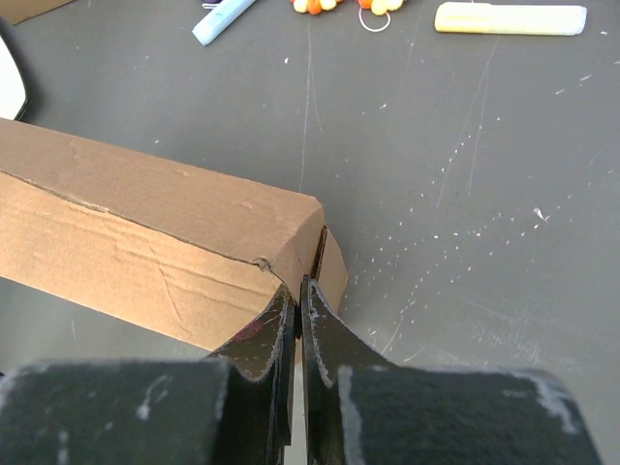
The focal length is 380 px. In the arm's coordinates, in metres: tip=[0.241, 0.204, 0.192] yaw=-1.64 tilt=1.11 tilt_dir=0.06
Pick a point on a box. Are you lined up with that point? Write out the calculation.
Box: at (145, 223)
Going straight down, the gripper lands at: (356, 306)
Offset right in the image ~ -0.063 m
Offset up in the image ~ 0.027 m
Image right, in the arm's axes = (cos(yaw), sin(yaw)) = (cos(-1.64), sin(-1.64)) = (-0.069, -0.998)
Image up, in the arm's axes = (-sin(yaw), cos(yaw)) = (0.998, -0.069)
Move = offset right * image right + offset up * image up = -0.063 * (-0.069, -0.998) + 0.027 * (0.998, -0.069) = (0.031, 0.061) m
Target = tip + move = (0.241, 0.204) + (0.031, 0.061) = (0.272, 0.265) m
Distance to move = sqrt(0.031**2 + 0.061**2) = 0.068 m
Lined up (within 0.02 m)? 0.068 >= 0.02, so no
